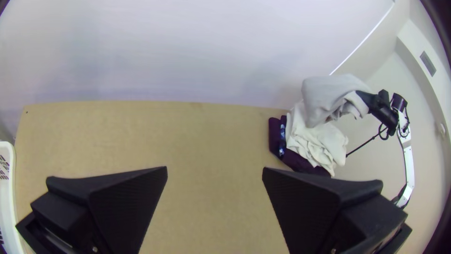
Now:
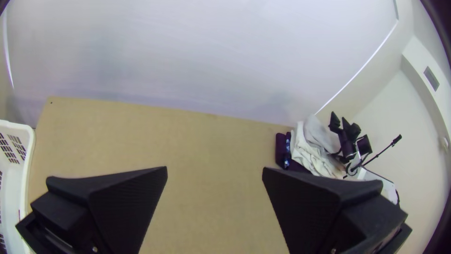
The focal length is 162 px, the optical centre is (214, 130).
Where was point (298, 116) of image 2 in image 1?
[289, 98]
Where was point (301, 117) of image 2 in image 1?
[294, 99]
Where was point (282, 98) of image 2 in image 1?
[273, 80]
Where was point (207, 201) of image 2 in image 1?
[197, 203]
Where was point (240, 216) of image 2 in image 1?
[234, 215]
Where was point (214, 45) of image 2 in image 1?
[195, 26]
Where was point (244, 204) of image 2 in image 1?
[238, 202]
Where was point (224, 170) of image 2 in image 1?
[214, 166]
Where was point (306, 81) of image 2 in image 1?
[298, 62]
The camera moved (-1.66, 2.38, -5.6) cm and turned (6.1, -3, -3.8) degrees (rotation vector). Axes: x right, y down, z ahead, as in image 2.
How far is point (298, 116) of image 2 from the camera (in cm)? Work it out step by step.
In image 1: (289, 98)
Lens distortion: too large to triangulate
Depth by eye ≈ 103.1 cm
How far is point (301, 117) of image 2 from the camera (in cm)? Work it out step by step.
In image 1: (294, 99)
Lens distortion: too large to triangulate
Depth by eye ≈ 105.4 cm
